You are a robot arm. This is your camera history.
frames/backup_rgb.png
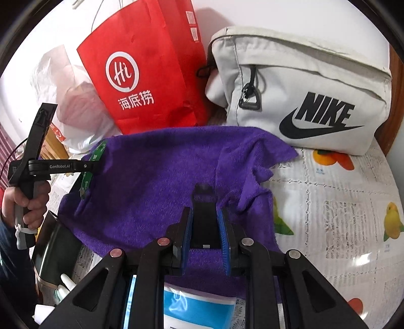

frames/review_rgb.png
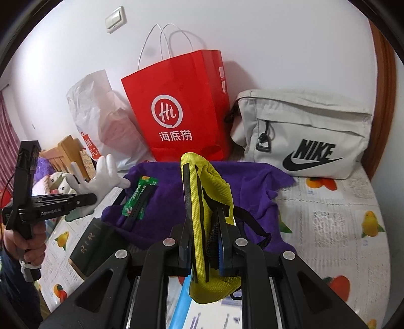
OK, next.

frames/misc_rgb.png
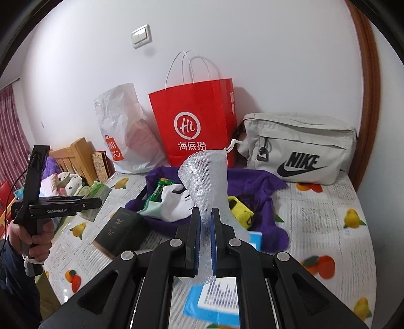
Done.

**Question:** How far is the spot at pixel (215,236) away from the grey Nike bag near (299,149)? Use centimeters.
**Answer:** Estimated: 35.7 cm.

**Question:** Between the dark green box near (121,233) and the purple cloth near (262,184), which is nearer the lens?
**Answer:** The closer one is the dark green box.

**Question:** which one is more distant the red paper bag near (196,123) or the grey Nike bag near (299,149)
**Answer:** Looks like the red paper bag.

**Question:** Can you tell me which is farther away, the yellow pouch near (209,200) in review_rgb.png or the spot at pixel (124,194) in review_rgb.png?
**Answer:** I'd go with the spot at pixel (124,194) in review_rgb.png.

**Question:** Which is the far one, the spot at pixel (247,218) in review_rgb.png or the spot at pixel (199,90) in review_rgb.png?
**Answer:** The spot at pixel (199,90) in review_rgb.png, by depth.

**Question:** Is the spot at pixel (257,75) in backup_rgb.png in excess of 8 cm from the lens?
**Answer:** Yep.

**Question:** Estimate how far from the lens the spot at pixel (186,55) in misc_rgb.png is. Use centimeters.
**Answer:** 40.9 cm.

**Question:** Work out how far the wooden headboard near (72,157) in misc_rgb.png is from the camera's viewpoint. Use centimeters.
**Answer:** 87.7 cm, roughly.

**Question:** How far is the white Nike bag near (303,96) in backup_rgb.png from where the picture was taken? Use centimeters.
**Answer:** Somewhere near 15.1 cm.

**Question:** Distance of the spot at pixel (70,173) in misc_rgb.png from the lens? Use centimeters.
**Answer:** Its depth is about 106.8 cm.

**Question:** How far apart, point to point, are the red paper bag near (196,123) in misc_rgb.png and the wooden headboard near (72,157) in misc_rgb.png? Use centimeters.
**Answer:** About 110.3 cm.

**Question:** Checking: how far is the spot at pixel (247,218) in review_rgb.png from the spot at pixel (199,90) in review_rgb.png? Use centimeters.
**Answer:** About 24.9 cm, straight-line.

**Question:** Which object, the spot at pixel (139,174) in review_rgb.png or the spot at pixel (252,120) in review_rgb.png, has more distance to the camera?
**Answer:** I think the spot at pixel (139,174) in review_rgb.png.

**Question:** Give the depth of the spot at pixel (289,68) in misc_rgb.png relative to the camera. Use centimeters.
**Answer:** About 34.1 cm.

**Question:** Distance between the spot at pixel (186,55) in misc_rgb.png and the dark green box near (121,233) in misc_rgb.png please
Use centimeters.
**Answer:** Somewhere around 54.3 cm.

